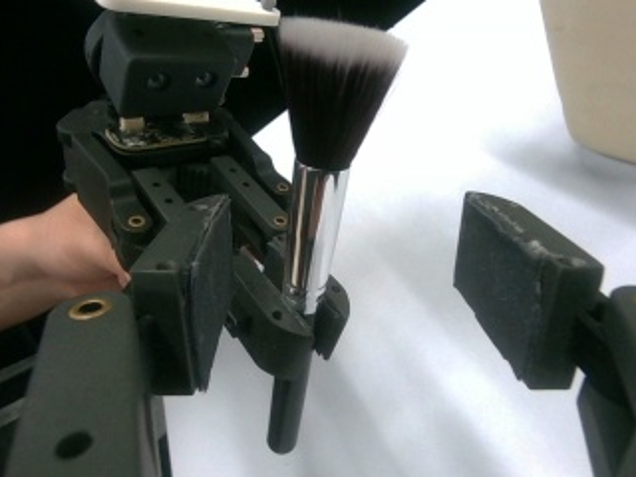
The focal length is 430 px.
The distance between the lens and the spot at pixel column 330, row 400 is 225 mm.
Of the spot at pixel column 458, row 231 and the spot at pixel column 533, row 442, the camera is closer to the spot at pixel column 533, row 442.
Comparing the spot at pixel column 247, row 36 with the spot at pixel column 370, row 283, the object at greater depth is the spot at pixel column 370, row 283.
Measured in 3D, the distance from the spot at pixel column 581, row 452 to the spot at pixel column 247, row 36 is 216 mm.
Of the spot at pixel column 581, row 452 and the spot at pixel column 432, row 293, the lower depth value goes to the spot at pixel column 581, row 452.
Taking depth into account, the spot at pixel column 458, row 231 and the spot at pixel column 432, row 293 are 44 mm apart.
